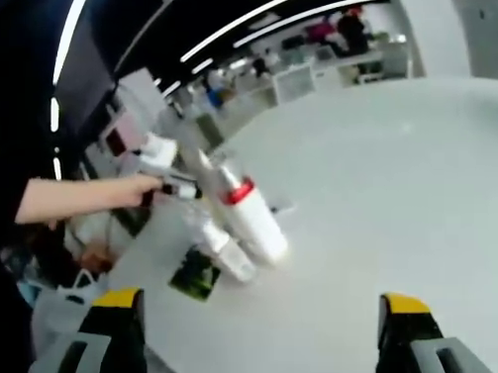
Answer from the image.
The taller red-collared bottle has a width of 0.05 metres.
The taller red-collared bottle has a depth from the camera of 0.24 metres.
